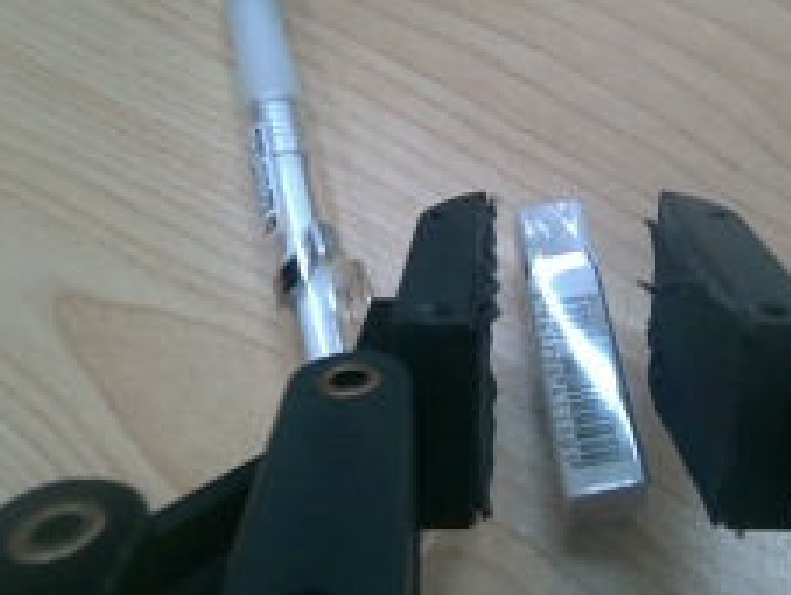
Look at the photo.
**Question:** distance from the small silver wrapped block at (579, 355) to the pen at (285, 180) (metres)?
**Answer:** About 0.061 m, straight-line.

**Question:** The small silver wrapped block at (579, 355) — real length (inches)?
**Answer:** 1.5 in or so.

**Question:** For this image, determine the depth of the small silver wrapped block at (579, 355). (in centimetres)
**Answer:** Depth: 10.1 cm.

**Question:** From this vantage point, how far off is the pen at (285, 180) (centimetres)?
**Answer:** About 13.0 cm.

